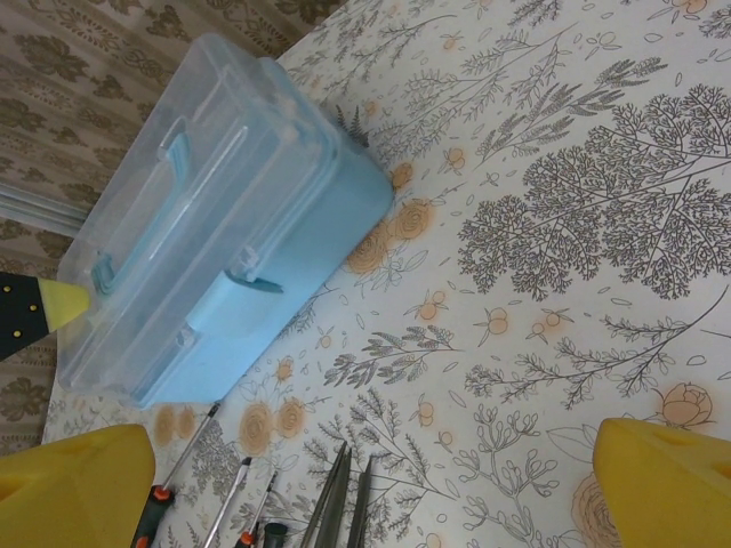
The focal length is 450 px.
<question>Relative to the gripper in the camera image, which side does the blue latch occupy, left or right?
A. left
B. right</question>
<answer>A</answer>
<question>If the blue latch were knocked straight sideways toward the closer of the photo's left and right edges, which edge would it head for, left or right?
A. left
B. right</question>
<answer>A</answer>
